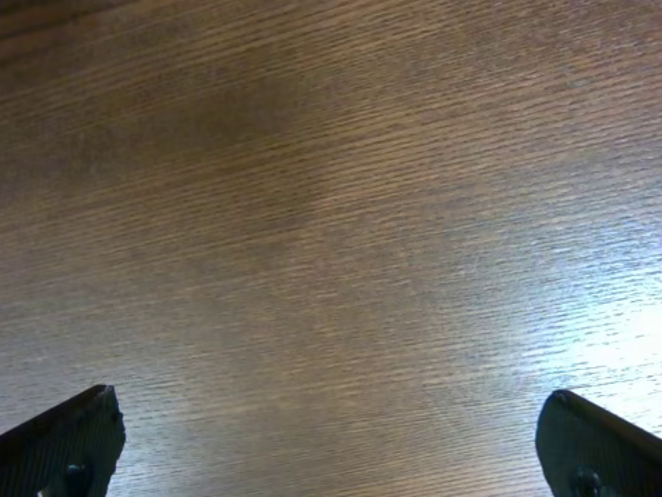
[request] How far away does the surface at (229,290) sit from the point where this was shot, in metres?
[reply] Roughly 0.20 metres.
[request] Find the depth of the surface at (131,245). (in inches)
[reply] I'd estimate 8 inches.
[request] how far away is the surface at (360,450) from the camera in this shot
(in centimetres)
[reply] It's 21 centimetres away.
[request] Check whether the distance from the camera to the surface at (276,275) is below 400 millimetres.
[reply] Yes
